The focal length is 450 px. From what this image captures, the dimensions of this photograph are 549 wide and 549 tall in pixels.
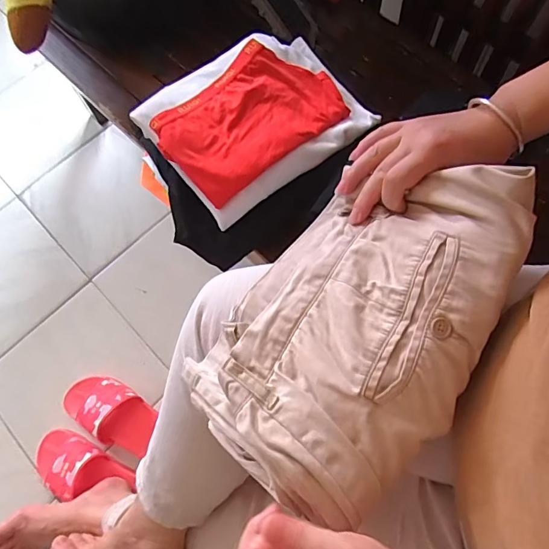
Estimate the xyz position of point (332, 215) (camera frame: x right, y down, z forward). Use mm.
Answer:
(58, -59, 445)

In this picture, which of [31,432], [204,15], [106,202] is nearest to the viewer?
[204,15]

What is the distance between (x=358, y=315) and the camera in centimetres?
34.7

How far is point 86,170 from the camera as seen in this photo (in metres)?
1.066

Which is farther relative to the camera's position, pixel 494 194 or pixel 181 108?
pixel 181 108

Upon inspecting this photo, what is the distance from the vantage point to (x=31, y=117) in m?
1.116

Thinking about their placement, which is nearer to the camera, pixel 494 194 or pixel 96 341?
pixel 494 194

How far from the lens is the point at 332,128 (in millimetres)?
563

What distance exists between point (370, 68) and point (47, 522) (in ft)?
3.008

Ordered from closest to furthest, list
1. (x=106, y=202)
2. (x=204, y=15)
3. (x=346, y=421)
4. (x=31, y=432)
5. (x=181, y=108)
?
1. (x=346, y=421)
2. (x=181, y=108)
3. (x=204, y=15)
4. (x=31, y=432)
5. (x=106, y=202)

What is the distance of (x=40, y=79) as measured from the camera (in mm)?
1148

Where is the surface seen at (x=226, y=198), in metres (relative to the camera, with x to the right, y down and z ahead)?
(-0.056, -0.090, 0.528)

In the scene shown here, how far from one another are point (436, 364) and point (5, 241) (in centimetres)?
100.5

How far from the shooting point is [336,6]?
0.807 metres

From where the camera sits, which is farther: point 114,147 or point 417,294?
point 114,147

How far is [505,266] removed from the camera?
0.321 meters

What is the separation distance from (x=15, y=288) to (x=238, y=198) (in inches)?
26.76

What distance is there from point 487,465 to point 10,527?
0.718 metres

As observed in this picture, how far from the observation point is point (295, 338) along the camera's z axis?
1.177 feet

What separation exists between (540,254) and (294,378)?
1.623ft

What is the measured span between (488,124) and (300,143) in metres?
0.230

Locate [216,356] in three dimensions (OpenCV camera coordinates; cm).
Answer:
(-5.4, 7.7, 41.8)

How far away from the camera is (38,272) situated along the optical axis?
0.970 m
